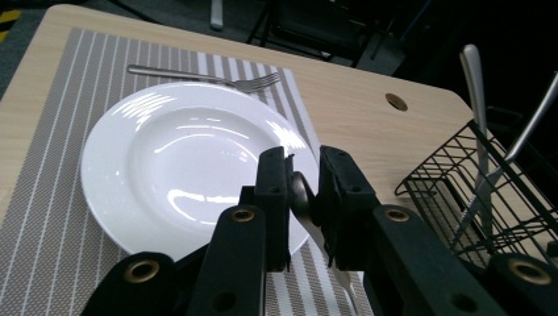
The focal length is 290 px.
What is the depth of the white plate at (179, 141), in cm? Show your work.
Physical span ≈ 20.3 cm
Opposite edges: (91, 208), (279, 115)
Apparent span = √((279 - 91)² + (208 - 115)²) = 210 px
Distance from the camera = focal length × physical span / apparent span = 290 × 20.3 / 210 = 28.0 cm
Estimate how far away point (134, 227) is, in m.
0.204
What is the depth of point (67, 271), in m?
0.199
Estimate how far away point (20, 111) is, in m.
0.260
